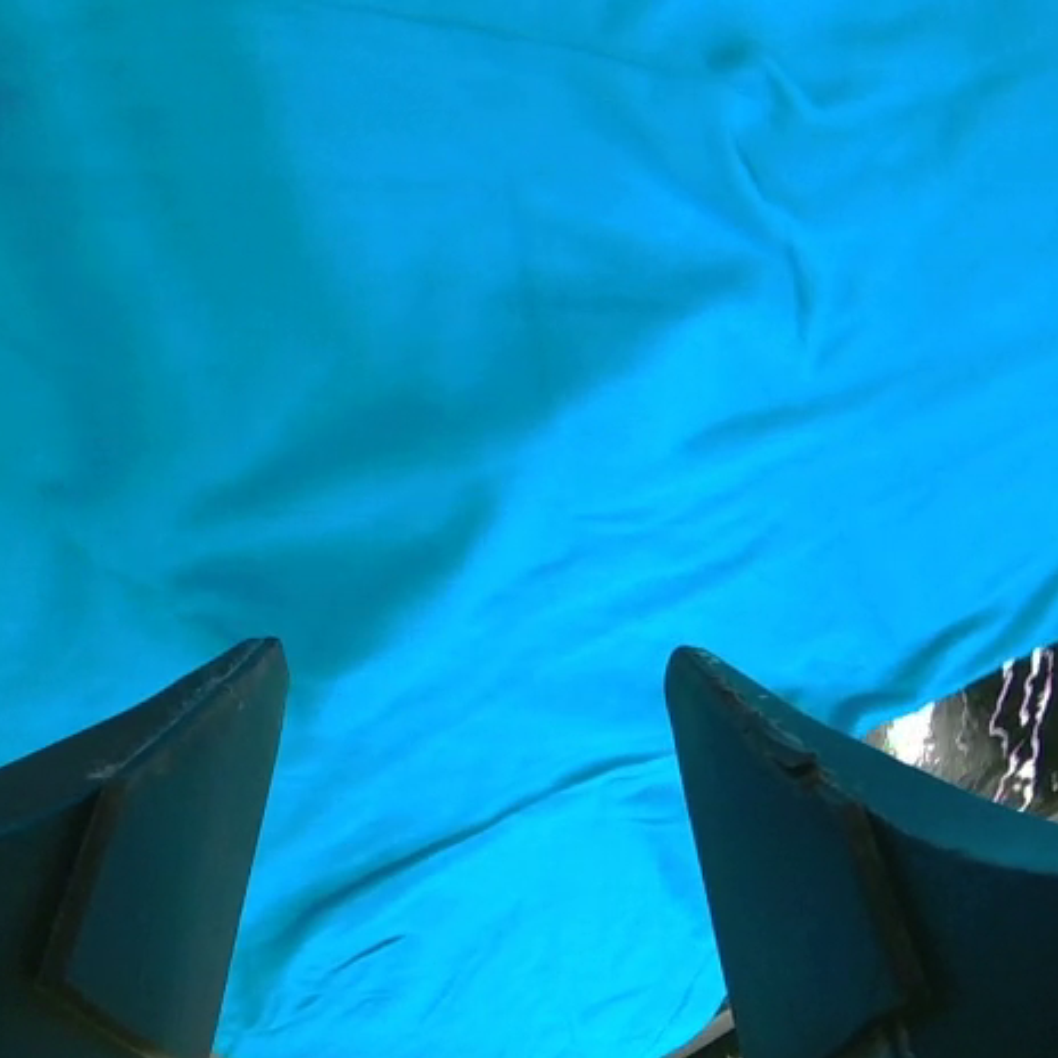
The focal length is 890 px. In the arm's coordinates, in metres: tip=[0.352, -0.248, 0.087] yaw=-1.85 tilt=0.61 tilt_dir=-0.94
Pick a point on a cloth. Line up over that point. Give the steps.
Cloth: pixel (491, 352)
Going straight down, the gripper lands at: (363, 532)
Gap right in the picture ≈ 0.030 m
Gap up in the picture ≈ 0.040 m
Picture right, in the arm's axes = (cos(yaw), sin(yaw)) = (cos(-1.85), sin(-1.85)) = (-0.276, -0.961)
Picture up, in the arm's axes = (-sin(yaw), cos(yaw)) = (0.961, -0.276)
Move = gap right · picture right + gap up · picture up = 0.030 · (-0.276, -0.961) + 0.040 · (0.961, -0.276) = (0.030, -0.040) m
Target = tip + move = (0.352, -0.248) + (0.030, -0.040) = (0.382, -0.288) m
Distance to move = √(0.030² + (-0.040)²) = 0.050 m
Already lined up (within 0.02 m)? 0.050 ≥ 0.02, so no
